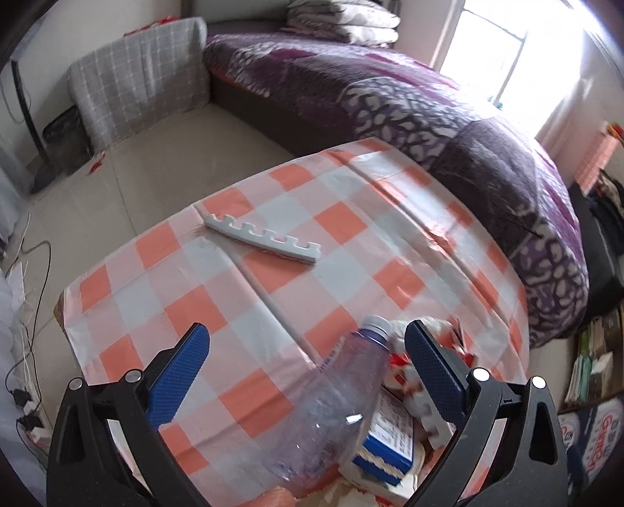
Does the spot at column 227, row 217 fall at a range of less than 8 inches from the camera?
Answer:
no
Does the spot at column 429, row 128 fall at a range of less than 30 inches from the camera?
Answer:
yes
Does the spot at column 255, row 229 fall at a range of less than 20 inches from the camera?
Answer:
yes
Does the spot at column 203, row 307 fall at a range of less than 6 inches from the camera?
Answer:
no
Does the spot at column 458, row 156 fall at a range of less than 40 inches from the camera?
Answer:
yes
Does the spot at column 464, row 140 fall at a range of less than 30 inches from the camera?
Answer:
yes
